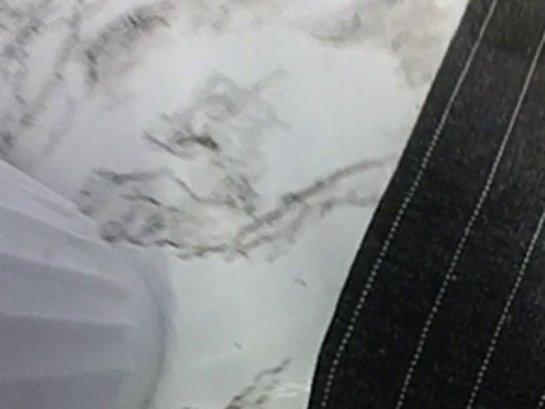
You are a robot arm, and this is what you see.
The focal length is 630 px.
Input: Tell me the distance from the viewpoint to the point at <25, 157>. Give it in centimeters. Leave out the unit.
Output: 16.1
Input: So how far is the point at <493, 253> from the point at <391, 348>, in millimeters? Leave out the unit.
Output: 27
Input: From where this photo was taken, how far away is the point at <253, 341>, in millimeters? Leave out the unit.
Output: 129
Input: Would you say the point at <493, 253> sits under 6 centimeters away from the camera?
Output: no
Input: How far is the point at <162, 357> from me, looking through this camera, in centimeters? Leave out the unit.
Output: 13.6
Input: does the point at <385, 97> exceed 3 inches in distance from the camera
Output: yes
